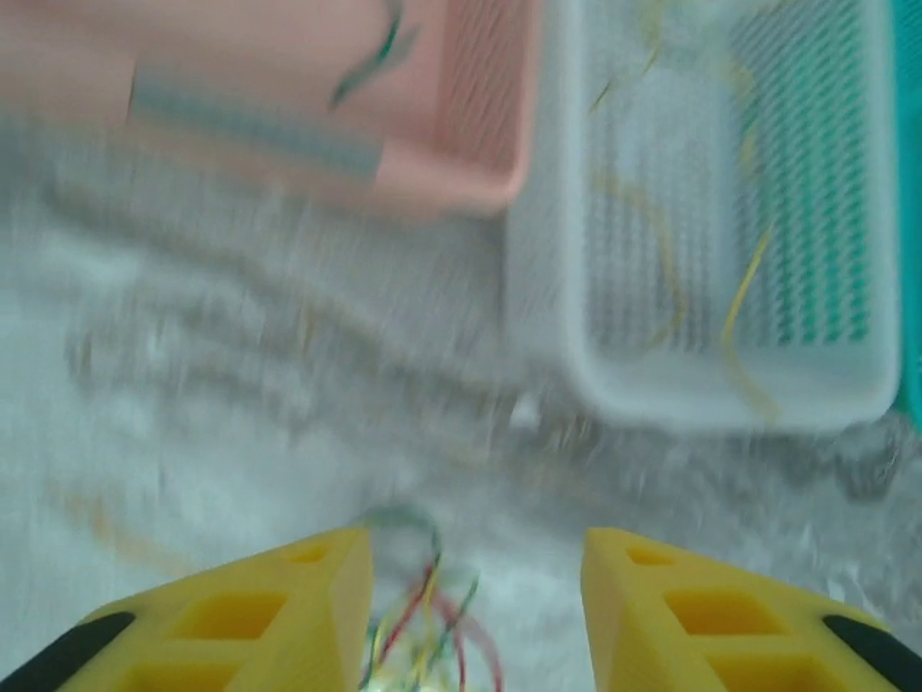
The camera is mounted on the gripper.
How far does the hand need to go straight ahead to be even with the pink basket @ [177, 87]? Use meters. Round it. Looks like 0.12 m.
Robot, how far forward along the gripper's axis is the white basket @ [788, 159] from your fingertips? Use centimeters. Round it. That'd be 35 cm.
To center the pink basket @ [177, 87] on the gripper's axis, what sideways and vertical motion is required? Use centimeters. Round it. It's 9 cm left and 7 cm up.
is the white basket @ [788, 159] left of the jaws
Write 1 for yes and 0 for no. 0
